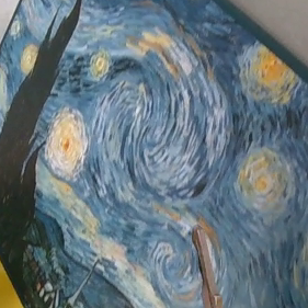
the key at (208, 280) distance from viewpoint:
10.1 centimeters
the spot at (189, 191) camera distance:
11.3 centimeters
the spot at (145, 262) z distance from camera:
12.2 centimeters
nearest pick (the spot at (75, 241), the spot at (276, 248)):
the spot at (276, 248)
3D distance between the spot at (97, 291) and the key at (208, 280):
4.7 centimeters
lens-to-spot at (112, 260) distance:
13.1 centimeters
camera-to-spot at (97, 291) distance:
13.5 centimeters
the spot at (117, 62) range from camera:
13.5 centimeters
